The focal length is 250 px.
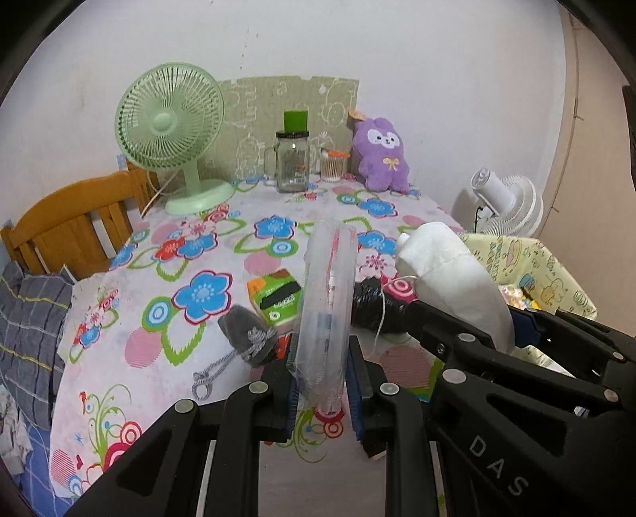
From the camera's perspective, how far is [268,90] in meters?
0.470

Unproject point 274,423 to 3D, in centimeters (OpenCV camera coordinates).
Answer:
(-1.4, 4.5, 6.5)

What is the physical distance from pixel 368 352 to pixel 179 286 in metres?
0.260

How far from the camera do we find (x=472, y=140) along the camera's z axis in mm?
638

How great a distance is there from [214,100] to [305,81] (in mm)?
283

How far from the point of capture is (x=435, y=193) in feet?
2.523

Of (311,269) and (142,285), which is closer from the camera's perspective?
(311,269)

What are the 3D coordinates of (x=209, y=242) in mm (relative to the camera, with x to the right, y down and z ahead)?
(-187, -60, 379)

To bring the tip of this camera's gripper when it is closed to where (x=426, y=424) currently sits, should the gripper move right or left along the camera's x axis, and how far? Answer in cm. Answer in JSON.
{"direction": "right", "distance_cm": 3.0}

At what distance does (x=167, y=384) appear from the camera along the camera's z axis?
194 millimetres

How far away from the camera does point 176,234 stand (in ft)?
1.301

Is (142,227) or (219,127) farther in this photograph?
(142,227)

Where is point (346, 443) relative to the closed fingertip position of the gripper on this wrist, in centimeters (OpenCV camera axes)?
(2.1, 10.3, 3.9)

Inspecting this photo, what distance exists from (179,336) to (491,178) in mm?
852

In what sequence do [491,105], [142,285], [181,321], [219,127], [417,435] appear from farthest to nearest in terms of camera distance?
[491,105] > [219,127] > [142,285] > [181,321] > [417,435]

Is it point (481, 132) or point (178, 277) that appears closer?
point (178, 277)

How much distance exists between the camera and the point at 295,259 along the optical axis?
34.9 cm

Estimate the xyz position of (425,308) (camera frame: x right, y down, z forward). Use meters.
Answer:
(0.051, 0.015, 0.109)

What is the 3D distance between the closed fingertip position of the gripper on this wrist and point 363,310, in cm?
12.6

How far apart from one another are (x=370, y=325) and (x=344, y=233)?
5.87 inches

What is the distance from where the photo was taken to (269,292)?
0.266 metres

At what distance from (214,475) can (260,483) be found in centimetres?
15.6

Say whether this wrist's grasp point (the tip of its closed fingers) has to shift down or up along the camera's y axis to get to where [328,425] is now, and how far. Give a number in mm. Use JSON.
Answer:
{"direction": "down", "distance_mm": 91}

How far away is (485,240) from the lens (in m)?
0.235

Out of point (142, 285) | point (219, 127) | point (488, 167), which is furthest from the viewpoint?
point (488, 167)

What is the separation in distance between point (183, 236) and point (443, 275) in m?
0.424

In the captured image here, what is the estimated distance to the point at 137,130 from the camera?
0.278 m
